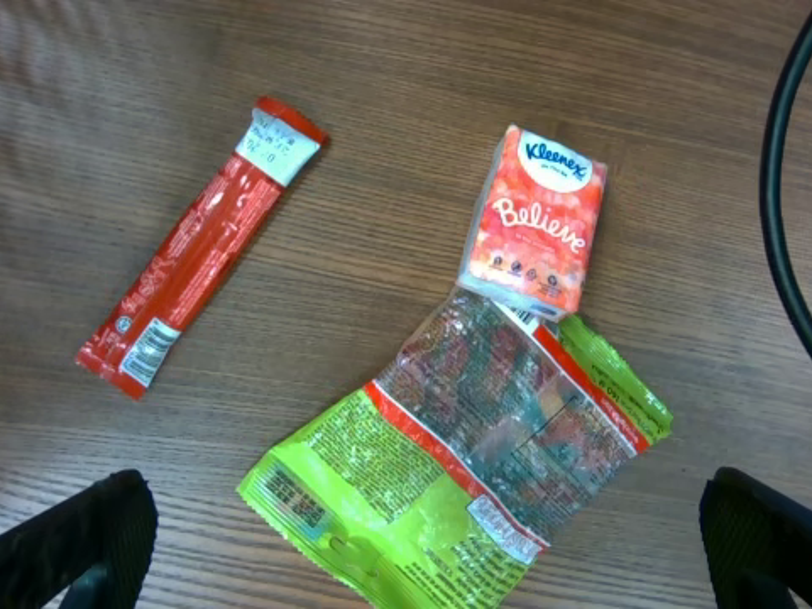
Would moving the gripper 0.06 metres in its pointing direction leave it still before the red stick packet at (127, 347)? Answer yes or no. Yes
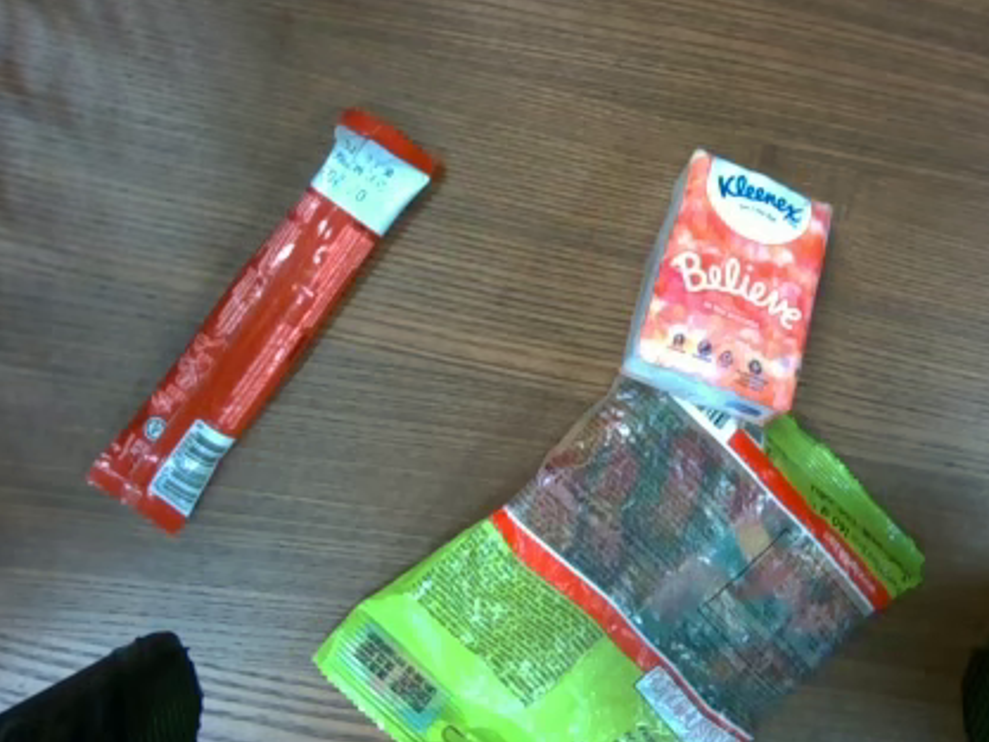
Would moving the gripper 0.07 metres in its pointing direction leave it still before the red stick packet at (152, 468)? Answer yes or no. Yes
